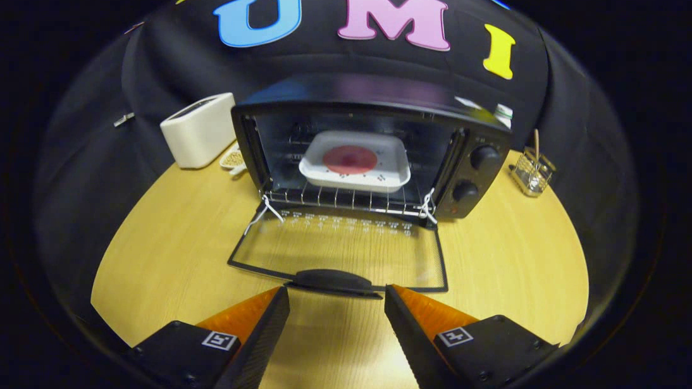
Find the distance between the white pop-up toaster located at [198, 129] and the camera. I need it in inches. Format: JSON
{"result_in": 13.4}

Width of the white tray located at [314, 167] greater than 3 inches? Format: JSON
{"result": true}

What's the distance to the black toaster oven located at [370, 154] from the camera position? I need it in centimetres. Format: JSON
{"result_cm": 28.6}

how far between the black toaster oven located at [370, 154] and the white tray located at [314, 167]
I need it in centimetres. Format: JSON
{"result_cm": 8.6}

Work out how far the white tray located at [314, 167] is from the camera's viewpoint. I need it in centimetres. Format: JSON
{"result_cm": 26.5}

